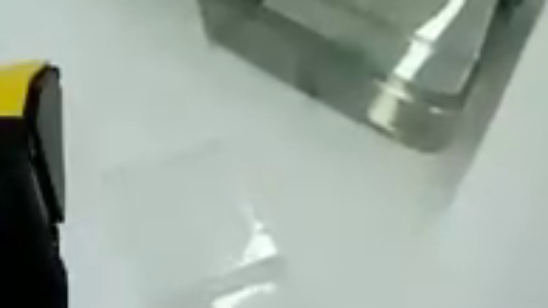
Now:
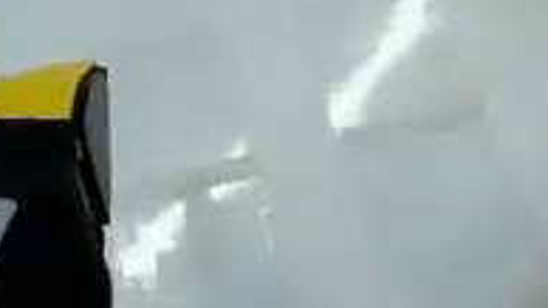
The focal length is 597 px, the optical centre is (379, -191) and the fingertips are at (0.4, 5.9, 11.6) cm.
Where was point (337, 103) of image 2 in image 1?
[144, 266]
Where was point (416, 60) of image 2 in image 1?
[219, 223]
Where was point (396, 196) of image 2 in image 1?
out of view
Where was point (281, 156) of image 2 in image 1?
out of view
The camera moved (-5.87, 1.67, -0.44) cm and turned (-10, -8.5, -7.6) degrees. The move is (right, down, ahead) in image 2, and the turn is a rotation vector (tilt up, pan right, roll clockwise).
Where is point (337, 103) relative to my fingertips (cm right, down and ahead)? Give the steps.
Match in image 1: (144, 266)
Lens distortion: too large to triangulate
Estimated depth: about 18.4 cm
Right of the camera: about -1.4 cm
Down from the camera: about 9.9 cm
Offset = (right, down, depth) - fingertips = (-1.4, 9.9, 18.4) - (0.4, 5.9, 11.6) = (-1.8, 4.0, 6.8) cm
Between the fingers? no
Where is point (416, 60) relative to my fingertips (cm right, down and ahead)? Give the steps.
Match in image 1: (219, 223)
Lens distortion: too large to triangulate
Estimated depth: about 19.9 cm
Right of the camera: about 1.3 cm
Down from the camera: about 8.9 cm
Offset = (right, down, depth) - fingertips = (1.3, 8.9, 19.9) - (0.4, 5.9, 11.6) = (0.9, 3.0, 8.3) cm
Between the fingers? no
